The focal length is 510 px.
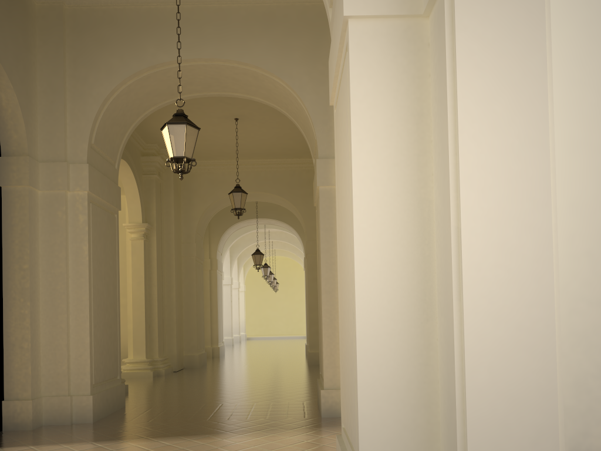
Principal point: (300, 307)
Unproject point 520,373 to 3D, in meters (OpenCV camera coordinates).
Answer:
(1.32, 0.39, 3.07)

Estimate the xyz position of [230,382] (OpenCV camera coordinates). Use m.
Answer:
(-1.71, 1.82, 12.50)

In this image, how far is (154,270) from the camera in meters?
14.7

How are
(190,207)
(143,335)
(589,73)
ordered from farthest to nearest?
(190,207), (143,335), (589,73)

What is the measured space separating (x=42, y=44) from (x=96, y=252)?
324cm

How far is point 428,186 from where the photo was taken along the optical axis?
11.4 feet

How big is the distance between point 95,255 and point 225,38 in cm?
398

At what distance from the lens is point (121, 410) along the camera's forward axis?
8900mm

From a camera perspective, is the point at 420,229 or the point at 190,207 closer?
the point at 420,229

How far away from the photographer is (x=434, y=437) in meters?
3.46

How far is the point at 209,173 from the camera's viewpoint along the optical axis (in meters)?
16.5

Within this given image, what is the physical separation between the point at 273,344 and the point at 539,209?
89.9 feet

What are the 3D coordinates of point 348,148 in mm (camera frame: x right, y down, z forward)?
(345, -1129, 3658)

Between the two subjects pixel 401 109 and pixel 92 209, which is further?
pixel 92 209

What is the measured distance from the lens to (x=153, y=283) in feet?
48.2

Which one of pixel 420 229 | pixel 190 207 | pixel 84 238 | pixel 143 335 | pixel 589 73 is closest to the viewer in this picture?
pixel 420 229

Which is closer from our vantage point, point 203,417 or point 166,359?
point 203,417

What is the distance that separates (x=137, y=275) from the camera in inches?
564

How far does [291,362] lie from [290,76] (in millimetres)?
11294

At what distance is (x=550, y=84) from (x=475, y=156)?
26.0 inches

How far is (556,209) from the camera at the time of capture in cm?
313

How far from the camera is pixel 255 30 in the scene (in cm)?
805

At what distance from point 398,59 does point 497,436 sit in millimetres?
2544
